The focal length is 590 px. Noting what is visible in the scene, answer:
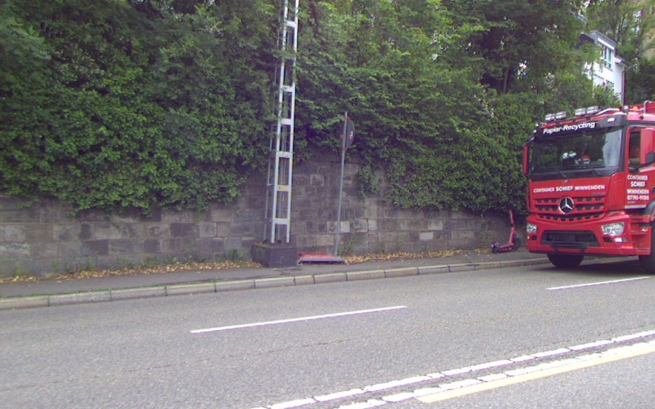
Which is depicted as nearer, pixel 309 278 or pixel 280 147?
pixel 309 278

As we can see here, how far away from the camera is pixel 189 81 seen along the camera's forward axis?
1069cm

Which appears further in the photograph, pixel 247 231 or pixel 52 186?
pixel 247 231

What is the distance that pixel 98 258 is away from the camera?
10378mm

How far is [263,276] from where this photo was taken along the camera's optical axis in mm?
10472

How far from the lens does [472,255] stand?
45.7ft

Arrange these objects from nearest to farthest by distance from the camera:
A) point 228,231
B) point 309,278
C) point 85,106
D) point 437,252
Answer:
point 85,106
point 309,278
point 228,231
point 437,252

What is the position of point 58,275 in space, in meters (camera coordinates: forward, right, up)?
(9.79, -4.45, -1.13)

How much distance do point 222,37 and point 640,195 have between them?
8.72 m

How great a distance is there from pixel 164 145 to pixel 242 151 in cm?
158

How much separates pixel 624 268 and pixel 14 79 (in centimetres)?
1174

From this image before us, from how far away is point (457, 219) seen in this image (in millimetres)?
15425

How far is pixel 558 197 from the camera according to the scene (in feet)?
43.1

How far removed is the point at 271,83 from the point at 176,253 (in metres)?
3.70

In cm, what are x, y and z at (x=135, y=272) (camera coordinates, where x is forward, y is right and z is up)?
(1033, -335, -113)

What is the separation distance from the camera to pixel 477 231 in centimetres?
1574

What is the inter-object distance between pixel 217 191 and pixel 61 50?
371 cm

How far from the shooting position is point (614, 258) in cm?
1455

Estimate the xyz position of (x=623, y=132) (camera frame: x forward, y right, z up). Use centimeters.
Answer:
(1374, 677, 161)

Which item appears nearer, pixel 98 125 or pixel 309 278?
pixel 98 125

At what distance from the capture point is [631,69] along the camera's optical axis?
56.4 m

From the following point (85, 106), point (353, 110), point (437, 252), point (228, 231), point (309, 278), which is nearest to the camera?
point (85, 106)

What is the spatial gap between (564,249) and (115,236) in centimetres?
995
